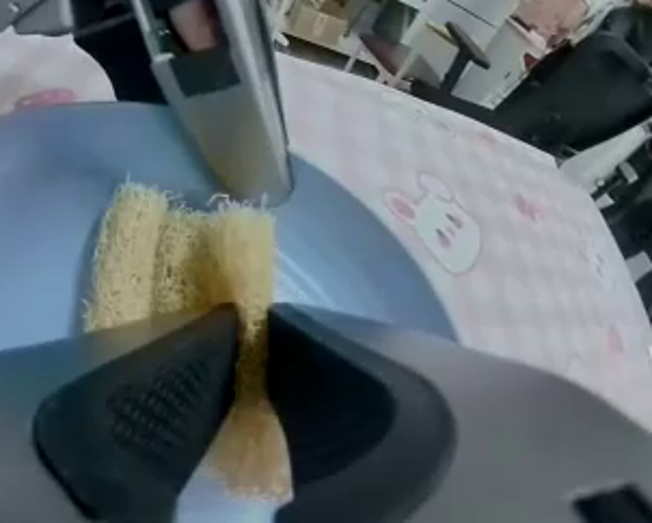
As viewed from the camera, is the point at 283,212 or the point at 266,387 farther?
the point at 283,212

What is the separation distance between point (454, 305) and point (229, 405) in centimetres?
14.9

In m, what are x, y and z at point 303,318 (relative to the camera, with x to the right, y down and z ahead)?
(-0.007, 0.018, 0.109)

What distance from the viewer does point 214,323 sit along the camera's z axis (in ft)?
0.335

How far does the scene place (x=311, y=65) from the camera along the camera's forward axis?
27.0cm

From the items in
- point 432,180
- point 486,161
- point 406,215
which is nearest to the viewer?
point 406,215

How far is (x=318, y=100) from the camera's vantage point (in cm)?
24.5

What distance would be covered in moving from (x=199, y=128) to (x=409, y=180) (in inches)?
7.23

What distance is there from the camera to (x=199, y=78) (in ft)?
0.269

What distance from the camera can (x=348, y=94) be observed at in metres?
0.272

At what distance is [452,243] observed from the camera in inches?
9.29

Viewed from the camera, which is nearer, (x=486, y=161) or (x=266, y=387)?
(x=266, y=387)

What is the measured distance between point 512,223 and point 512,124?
772 millimetres

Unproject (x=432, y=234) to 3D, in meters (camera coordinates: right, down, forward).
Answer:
(0.074, -0.016, 0.230)

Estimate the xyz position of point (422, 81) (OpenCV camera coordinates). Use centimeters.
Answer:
(39.6, -65.3, 110.4)

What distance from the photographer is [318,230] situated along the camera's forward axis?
0.469 ft

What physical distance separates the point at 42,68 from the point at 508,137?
0.518 meters

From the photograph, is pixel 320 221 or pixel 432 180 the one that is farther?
pixel 432 180

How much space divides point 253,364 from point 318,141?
0.524ft

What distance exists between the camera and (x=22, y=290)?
0.300 feet

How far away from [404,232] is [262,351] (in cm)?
13.6

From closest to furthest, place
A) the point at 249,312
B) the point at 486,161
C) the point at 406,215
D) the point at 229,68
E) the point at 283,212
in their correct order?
the point at 229,68
the point at 249,312
the point at 283,212
the point at 406,215
the point at 486,161

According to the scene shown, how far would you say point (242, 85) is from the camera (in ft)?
0.283
